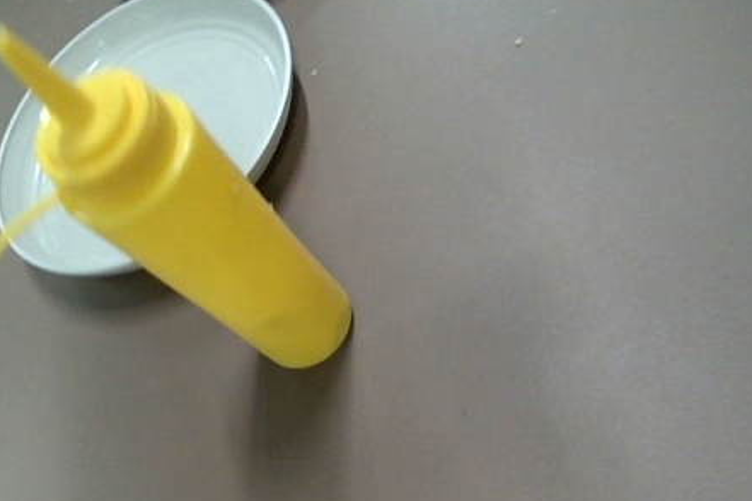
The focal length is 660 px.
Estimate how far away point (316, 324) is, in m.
0.274
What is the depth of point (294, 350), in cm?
27.9
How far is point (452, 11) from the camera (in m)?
0.353
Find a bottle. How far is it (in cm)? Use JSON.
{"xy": [137, 171], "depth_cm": 17.8}
